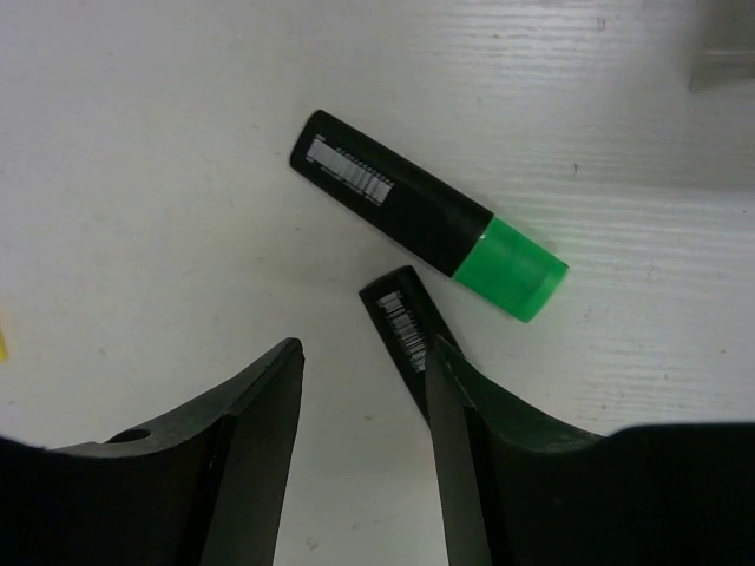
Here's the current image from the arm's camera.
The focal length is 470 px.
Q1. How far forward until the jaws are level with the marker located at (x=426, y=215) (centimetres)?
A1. 4.0 cm ahead.

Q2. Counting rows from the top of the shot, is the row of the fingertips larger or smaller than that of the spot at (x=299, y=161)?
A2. The row number is larger for the fingertips.

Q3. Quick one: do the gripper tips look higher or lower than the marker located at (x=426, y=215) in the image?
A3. In the image, the gripper tips appear lower than the marker located at (x=426, y=215).

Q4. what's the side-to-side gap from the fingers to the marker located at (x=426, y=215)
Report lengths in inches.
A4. That's 0.8 in right.

